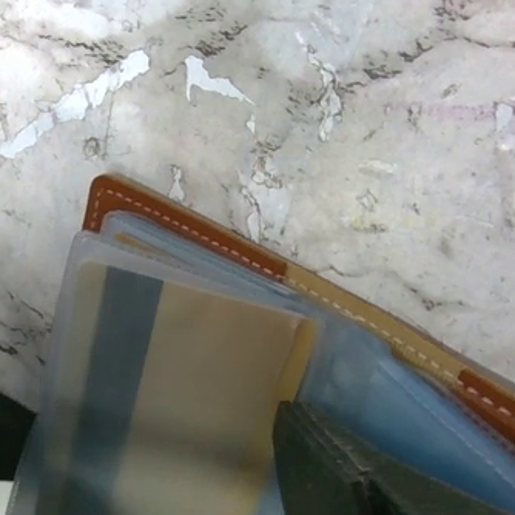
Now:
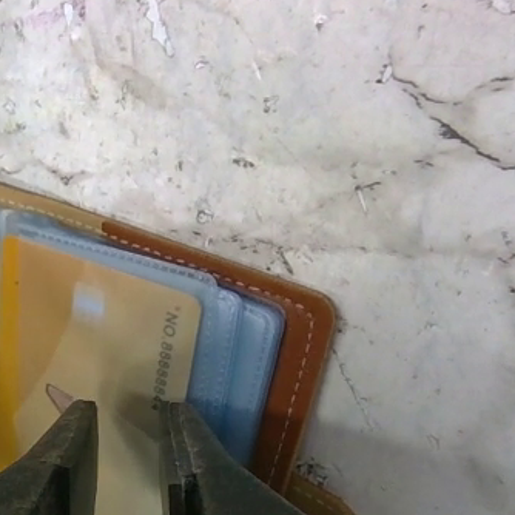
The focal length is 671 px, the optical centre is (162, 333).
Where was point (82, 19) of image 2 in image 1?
out of view
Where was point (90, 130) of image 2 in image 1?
[490, 259]
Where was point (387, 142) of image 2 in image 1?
out of view
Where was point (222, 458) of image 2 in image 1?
on the gripper
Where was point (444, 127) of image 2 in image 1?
out of view
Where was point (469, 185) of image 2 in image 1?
out of view
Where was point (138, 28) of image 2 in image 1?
out of view
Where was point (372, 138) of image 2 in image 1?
out of view
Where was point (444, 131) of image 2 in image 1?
out of view
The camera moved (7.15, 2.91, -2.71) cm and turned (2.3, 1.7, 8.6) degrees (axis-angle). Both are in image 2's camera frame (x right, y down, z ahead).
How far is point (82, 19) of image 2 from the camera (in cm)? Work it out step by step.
Match in image 1: out of view, so can't triangulate
Estimated depth ~ 14.6 cm
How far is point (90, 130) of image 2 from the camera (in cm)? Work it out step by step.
Match in image 1: (490, 259)
Lens distortion: small
With the camera's turn undone = (490, 259) rotated by (-2.3, -1.7, -8.6) degrees = (452, 241)
Shift in x = 452 - 90 = 362 px
Pixels from centre = 452 - 162 = 290 px
Depth = (focal length * move right - pixels from centre * move ahead) / shift = (671 * 7.15 - 290 * (-2.71)) / 362 = (4797.65 - (-785.9)) / 362 = 5583.55 / 362 = 15.4 cm
